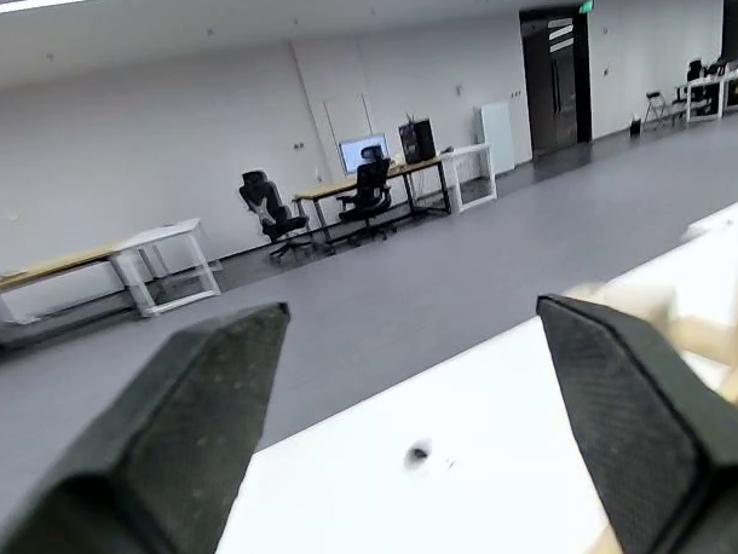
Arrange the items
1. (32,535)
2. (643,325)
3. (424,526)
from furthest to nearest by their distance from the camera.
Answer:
1. (424,526)
2. (643,325)
3. (32,535)

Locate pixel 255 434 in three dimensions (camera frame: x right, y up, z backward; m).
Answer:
(-0.024, -0.034, -0.079)

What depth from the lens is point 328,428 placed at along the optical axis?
0.457 meters

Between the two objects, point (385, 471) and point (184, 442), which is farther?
point (385, 471)

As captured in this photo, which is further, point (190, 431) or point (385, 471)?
point (385, 471)

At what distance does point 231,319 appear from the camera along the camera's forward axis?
78mm

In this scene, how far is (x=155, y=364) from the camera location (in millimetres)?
63

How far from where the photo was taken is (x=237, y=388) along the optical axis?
0.073 metres

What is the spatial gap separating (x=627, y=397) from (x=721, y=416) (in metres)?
0.013

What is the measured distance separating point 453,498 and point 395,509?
5.7 centimetres

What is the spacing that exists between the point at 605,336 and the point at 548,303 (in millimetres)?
24

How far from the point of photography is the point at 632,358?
0.196 ft

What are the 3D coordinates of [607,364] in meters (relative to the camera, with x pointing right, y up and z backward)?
(0.044, -0.016, -0.065)

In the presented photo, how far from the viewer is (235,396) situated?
72 mm

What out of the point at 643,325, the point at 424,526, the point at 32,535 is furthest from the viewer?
the point at 424,526

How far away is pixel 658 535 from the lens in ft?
0.170

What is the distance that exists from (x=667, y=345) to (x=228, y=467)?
8.2 cm

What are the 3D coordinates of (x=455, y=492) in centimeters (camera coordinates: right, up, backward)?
(8.3, -20.9, -34.0)

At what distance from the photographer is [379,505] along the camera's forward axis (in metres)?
0.350

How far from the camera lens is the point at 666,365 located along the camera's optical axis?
0.188 feet

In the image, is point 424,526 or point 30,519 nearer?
point 30,519

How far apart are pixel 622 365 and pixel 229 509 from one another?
0.077m

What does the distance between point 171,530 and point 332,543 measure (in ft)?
1.122
